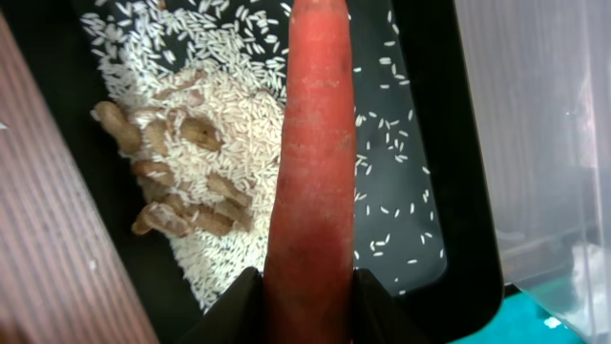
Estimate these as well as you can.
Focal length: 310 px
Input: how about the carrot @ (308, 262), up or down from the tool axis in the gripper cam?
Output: Up
